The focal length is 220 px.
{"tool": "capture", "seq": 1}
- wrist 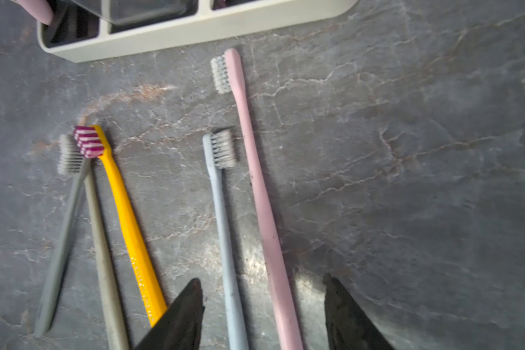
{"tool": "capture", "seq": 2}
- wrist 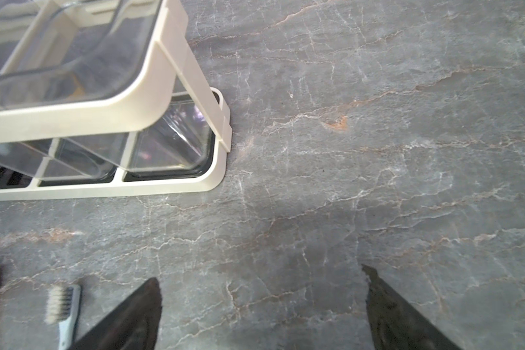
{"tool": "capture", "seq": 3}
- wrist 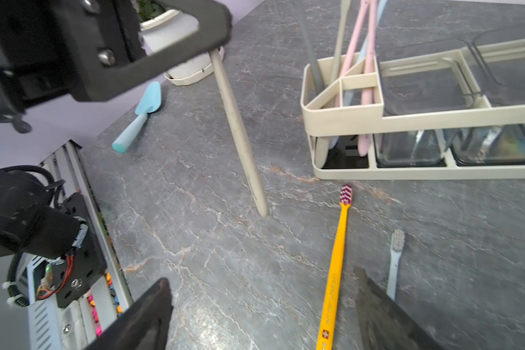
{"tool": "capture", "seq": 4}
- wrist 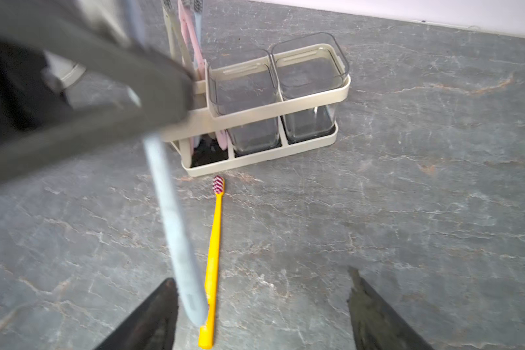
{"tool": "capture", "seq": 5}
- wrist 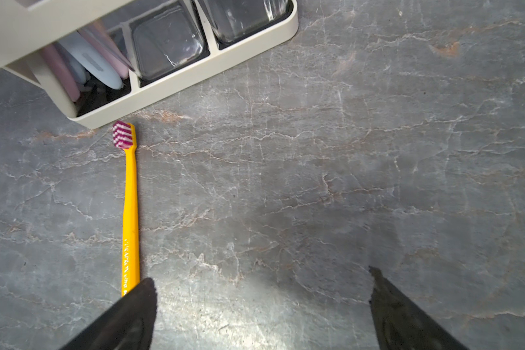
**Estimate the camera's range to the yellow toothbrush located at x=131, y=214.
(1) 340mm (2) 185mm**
2

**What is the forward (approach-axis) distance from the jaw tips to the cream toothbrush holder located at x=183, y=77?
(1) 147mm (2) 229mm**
1

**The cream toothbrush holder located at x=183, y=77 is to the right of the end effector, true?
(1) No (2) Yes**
1

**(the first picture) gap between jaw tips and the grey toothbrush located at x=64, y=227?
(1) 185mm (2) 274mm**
1

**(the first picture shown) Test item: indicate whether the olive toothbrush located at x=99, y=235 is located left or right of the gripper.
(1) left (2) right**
1

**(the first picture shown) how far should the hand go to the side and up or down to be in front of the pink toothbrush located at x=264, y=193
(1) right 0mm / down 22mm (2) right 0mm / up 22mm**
2

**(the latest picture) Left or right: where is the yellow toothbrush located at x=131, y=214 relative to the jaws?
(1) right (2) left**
2

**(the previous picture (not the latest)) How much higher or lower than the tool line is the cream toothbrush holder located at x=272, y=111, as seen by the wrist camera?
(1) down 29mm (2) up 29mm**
2

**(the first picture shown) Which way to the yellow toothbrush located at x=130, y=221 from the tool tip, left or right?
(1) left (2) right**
1

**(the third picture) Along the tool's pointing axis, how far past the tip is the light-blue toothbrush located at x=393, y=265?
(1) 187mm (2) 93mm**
2

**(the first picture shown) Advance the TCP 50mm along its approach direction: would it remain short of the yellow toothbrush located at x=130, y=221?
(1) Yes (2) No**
1

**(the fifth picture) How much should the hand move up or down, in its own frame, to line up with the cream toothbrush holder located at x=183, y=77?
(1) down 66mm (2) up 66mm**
2

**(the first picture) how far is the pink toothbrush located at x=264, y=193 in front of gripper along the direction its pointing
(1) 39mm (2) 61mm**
1

